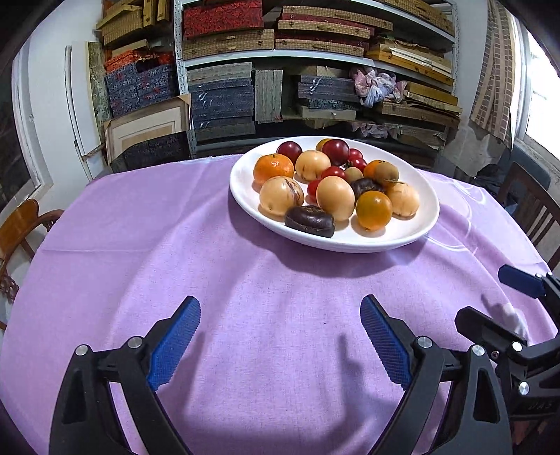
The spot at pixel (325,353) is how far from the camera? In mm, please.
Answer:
Close to 131 mm.
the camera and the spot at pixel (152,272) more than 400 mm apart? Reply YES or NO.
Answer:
NO
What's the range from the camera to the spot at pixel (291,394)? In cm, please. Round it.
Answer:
Maybe 11 cm.
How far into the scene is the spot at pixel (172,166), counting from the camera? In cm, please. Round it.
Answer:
35 cm.
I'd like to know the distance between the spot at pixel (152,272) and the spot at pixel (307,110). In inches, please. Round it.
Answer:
Somewhere around 51 in.
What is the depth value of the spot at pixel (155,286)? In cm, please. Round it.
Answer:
It's roughly 16 cm from the lens.
